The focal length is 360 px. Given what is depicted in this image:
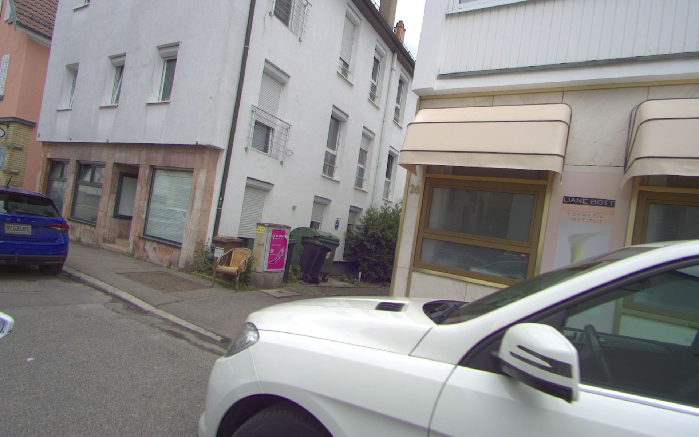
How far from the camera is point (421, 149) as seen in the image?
14.8ft

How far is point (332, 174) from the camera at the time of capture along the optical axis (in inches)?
499

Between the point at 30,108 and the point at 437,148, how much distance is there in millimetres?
17449

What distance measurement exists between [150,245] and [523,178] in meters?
8.35

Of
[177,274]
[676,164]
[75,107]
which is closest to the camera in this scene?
[676,164]

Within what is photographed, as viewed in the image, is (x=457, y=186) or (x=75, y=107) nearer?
(x=457, y=186)

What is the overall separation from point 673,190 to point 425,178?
10.1 ft

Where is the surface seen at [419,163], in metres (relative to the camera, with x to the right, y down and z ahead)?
(0.85, -0.78, 4.49)

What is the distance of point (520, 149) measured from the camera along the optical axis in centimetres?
394

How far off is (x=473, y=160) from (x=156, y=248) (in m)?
7.75

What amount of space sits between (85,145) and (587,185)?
12.9 meters

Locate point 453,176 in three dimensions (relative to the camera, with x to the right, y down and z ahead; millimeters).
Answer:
(1452, -703, 5077)

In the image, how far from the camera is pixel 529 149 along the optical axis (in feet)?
12.8

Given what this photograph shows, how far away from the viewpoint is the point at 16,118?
14.0 meters

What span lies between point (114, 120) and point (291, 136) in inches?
193

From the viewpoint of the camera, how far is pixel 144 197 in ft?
30.0

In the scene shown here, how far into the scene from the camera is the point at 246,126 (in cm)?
866

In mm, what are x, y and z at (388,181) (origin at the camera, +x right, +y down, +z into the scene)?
(1704, -2042, 16454)

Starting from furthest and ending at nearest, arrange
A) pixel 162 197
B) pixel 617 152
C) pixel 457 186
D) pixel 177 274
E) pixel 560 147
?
pixel 162 197
pixel 177 274
pixel 457 186
pixel 617 152
pixel 560 147

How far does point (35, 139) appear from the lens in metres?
14.6

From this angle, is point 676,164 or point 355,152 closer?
point 676,164

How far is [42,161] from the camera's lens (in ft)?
40.4

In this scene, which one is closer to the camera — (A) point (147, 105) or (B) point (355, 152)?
(A) point (147, 105)
